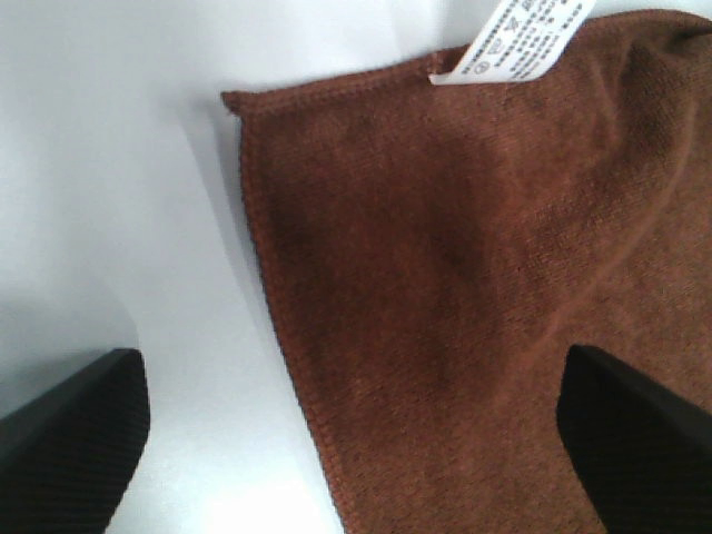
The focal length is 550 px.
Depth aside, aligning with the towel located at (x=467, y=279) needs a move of 3.3 centimeters to the right and 0.8 centimeters up.
